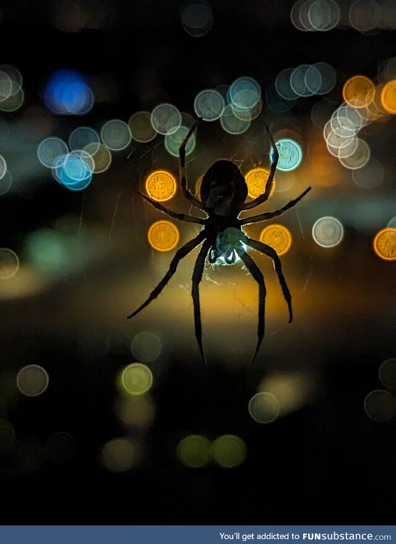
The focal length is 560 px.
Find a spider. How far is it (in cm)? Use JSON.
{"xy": [223, 231], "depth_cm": 7.9}
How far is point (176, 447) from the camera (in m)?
0.09
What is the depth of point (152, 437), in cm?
9.4
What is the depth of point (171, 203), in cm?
7.8
